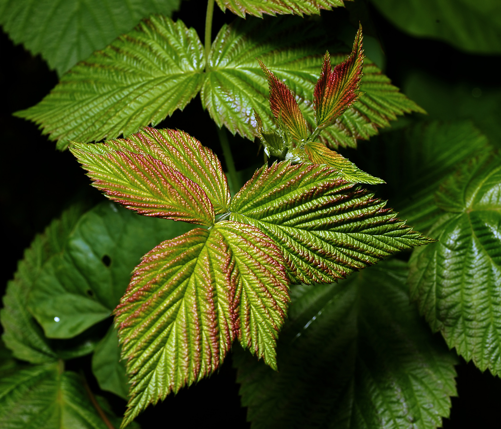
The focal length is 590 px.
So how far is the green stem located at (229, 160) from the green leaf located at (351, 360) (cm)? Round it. approx. 8 centimeters
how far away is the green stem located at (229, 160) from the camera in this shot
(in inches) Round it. approx. 7 inches
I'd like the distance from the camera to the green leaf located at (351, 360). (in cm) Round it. approx. 19 centimeters
